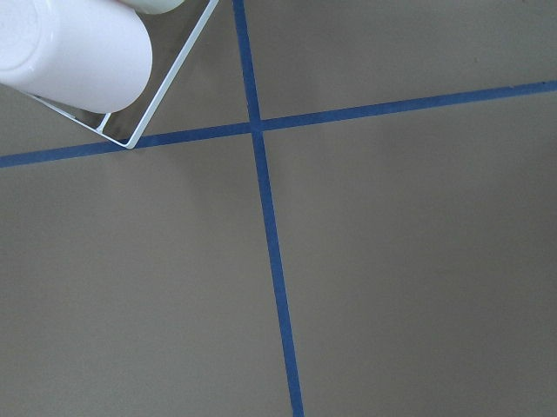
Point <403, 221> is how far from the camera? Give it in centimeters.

36.2 cm.

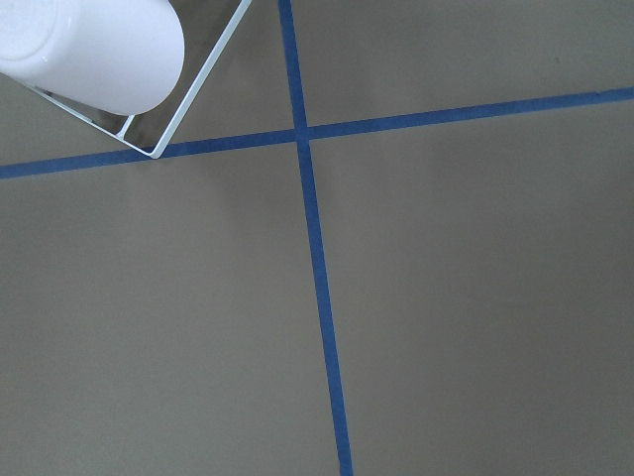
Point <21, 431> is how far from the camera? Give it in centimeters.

34.6 cm.

